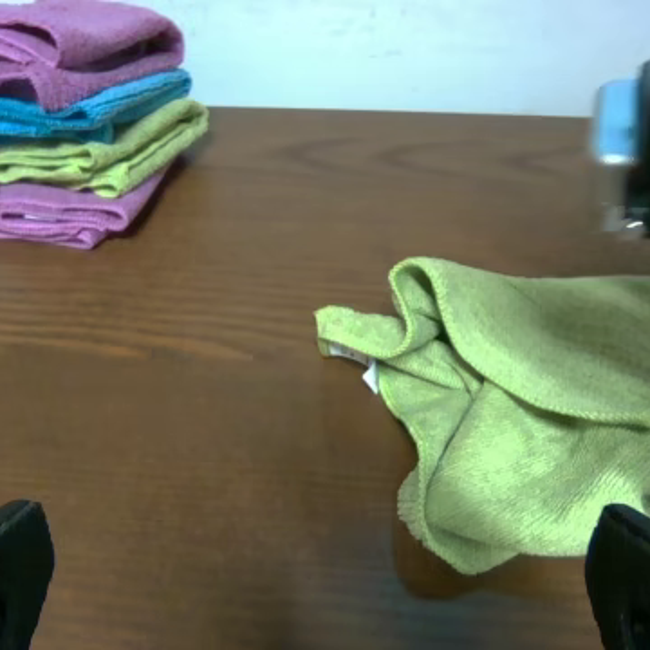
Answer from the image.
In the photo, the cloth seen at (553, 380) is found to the right of the gripper.
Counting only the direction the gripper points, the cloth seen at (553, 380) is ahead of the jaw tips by 16.5 cm.
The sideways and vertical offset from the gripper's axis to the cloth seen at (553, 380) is 11.2 cm right and 7.2 cm down.
